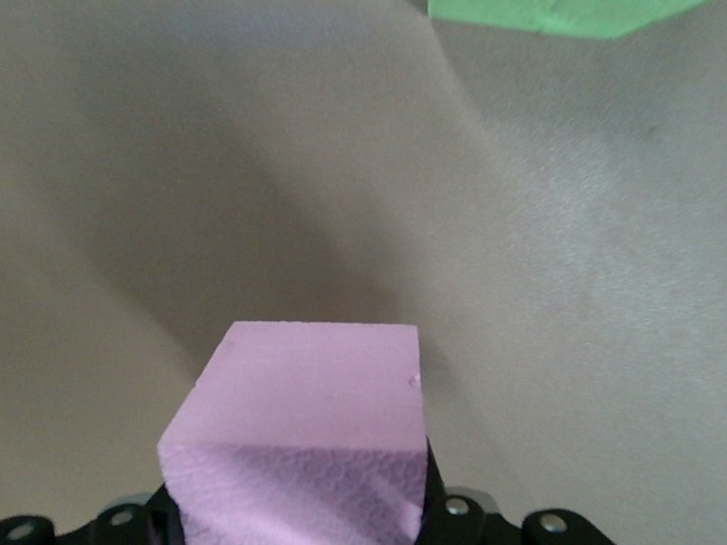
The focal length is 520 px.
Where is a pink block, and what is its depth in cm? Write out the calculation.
Pixel: (295, 445)
Edge pixels: (159, 455), (426, 455)
Apparent span = 426 - 159 = 267 px
True span ≈ 5.8 cm
Distance from the camera = focal length · true span / apparent span = 520 · 5.8 / 267 = 11.3 cm
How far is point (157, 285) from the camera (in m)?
0.206
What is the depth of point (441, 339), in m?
0.194
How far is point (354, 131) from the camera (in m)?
0.179
